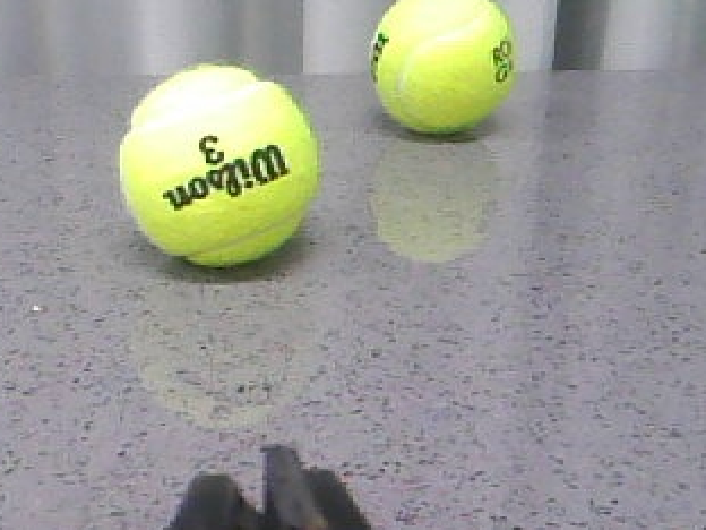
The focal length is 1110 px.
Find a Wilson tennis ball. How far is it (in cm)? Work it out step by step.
Position in the image: (444, 60)
Opposite edges: (372, 58), (514, 58)
Size in pixels = 514 - 372 = 142 px
True size: about 6.5 cm
Depth = focal length * true size / size in pixels = 1110 * 6.5 / 142 = 50.8 cm
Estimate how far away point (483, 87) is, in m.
0.51
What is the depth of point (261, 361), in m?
0.33
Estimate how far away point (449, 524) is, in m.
0.26
